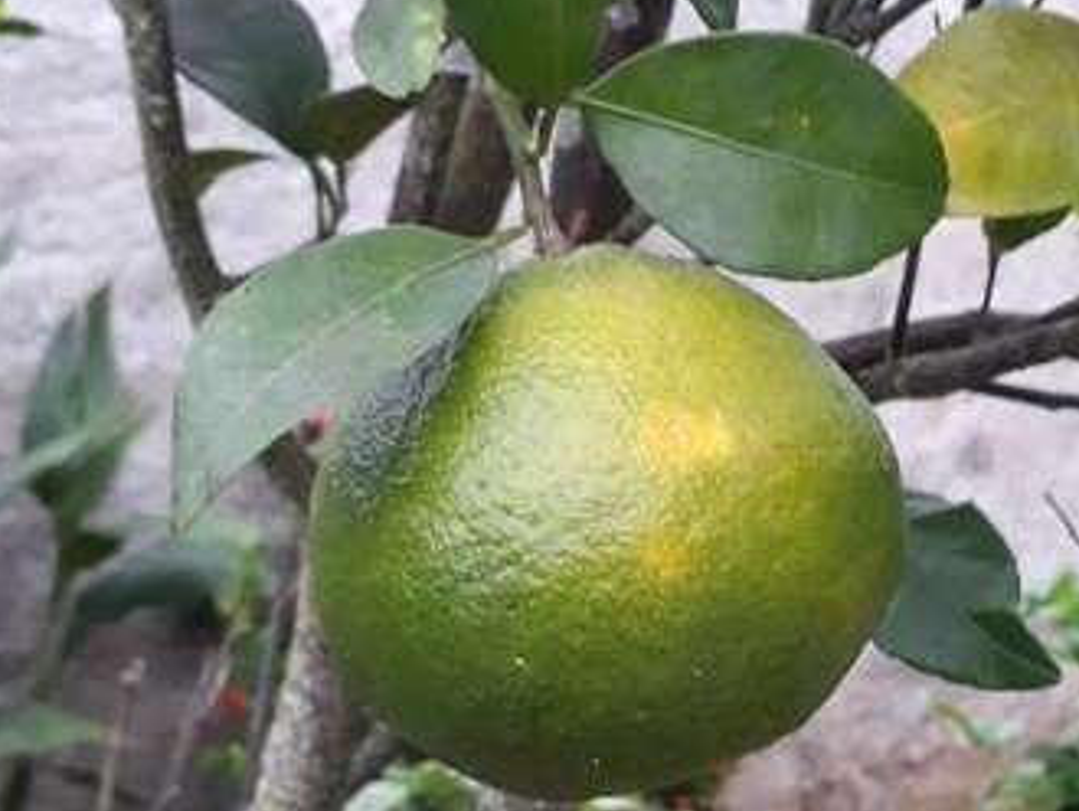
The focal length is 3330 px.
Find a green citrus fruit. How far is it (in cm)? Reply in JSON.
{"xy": [606, 531], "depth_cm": 45.4}
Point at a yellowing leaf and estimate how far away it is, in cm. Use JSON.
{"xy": [1031, 109], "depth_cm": 53.7}
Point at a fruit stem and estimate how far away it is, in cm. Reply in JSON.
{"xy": [528, 171], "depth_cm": 45.7}
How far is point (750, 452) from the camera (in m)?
0.46
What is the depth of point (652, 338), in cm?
45.6
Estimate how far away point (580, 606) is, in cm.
45.6
